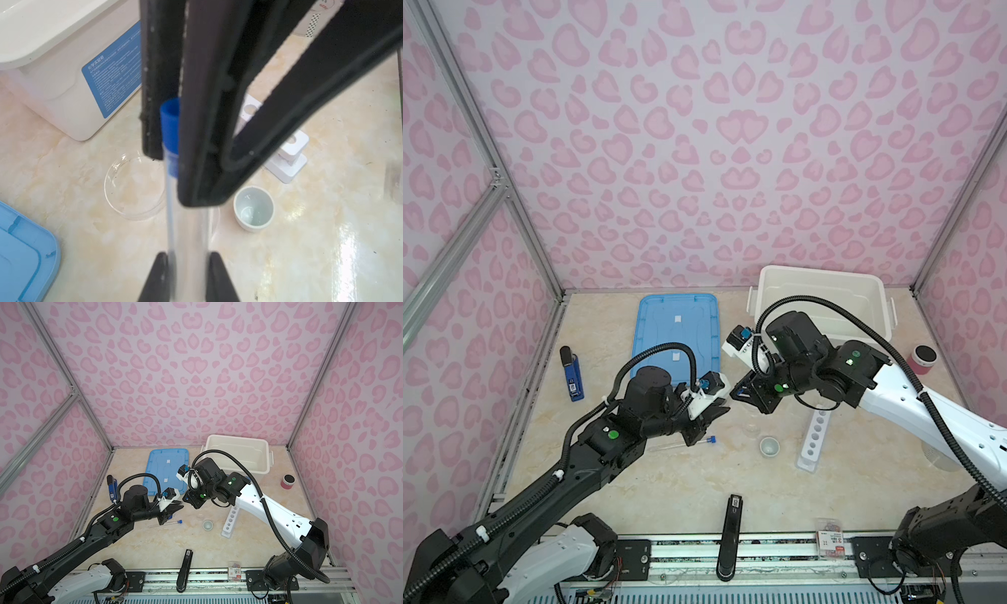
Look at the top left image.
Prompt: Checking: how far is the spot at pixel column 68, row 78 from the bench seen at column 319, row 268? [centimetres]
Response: 34.7 cm

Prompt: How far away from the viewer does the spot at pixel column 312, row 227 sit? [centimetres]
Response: 30.5 cm

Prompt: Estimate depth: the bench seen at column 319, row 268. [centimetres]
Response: 28.4 cm

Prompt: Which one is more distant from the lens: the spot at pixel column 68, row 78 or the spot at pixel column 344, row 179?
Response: The spot at pixel column 344, row 179

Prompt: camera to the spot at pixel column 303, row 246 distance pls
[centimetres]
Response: 29.5 cm

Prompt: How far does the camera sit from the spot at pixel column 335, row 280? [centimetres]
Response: 27.9 cm

